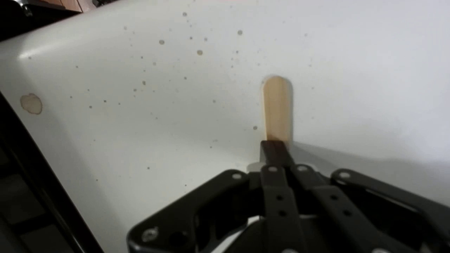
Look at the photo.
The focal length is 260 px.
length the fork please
0.04 meters.
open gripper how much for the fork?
0.02 meters.
